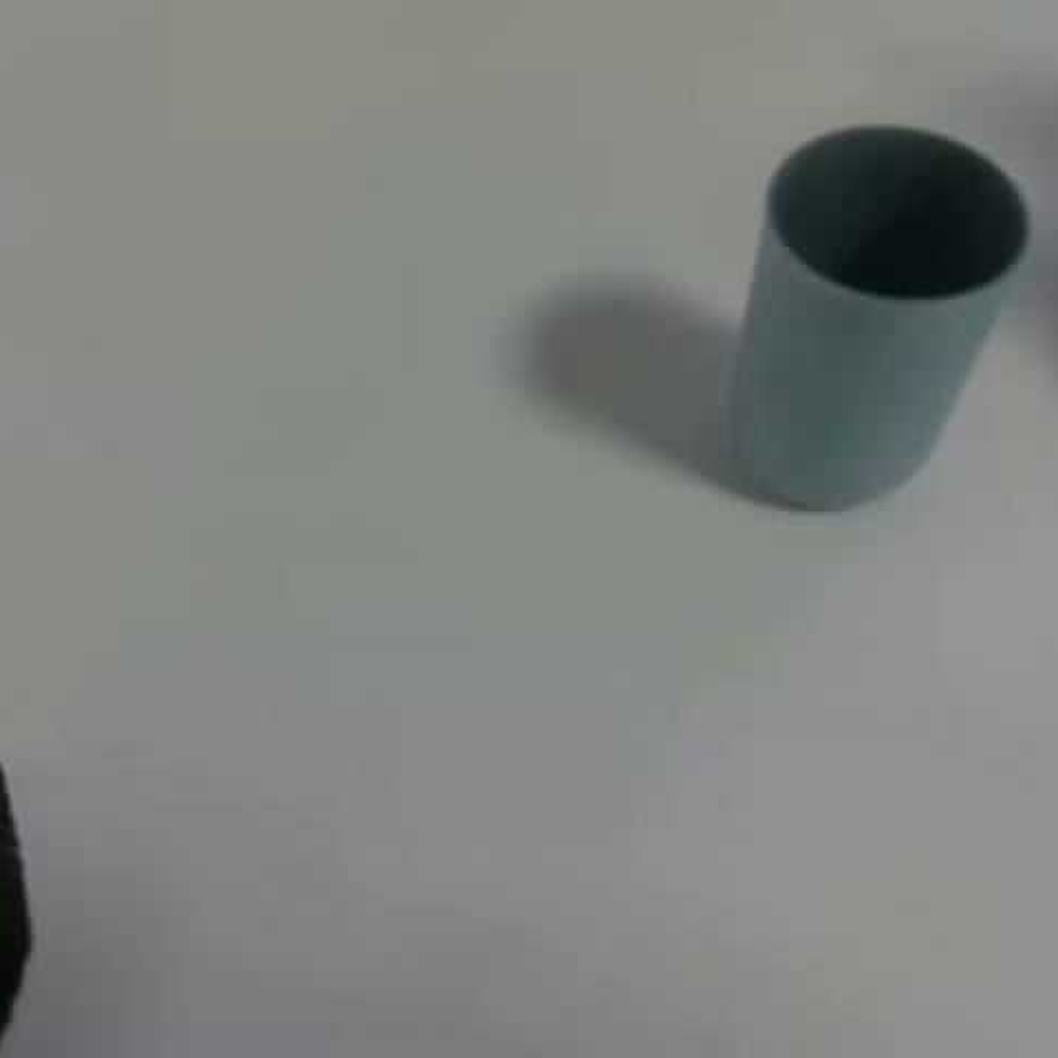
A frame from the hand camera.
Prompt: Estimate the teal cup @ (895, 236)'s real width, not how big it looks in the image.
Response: 6 cm wide.

